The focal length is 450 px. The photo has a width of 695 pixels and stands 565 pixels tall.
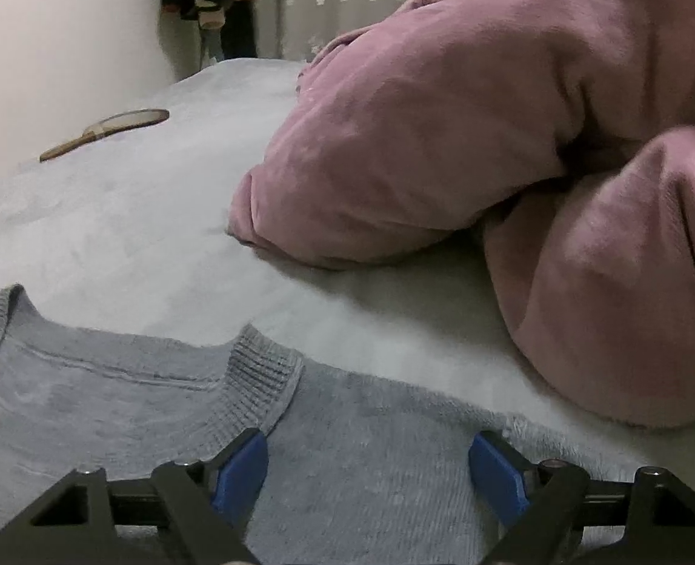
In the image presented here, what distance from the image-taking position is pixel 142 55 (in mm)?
1701

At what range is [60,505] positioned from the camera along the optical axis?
0.223 ft

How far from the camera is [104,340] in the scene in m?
0.19

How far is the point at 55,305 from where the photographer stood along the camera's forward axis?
234 millimetres

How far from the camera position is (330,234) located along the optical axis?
24.1 cm

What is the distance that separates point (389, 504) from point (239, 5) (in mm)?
2286

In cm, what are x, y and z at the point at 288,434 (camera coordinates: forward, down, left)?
(15.1, 5.3, 2.1)

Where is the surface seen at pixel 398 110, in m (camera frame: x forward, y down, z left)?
(0.183, -0.074, -0.021)

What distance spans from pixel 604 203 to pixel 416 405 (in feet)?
0.33

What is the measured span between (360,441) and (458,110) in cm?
13.3

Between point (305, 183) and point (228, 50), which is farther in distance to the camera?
point (228, 50)

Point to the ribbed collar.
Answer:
[263,375]

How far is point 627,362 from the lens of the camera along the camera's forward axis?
0.473 feet

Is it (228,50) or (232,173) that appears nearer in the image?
(232,173)

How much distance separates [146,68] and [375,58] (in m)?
2.03

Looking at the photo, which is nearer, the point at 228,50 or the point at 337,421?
the point at 337,421

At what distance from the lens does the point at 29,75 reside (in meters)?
1.11

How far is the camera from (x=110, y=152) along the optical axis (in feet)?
1.73
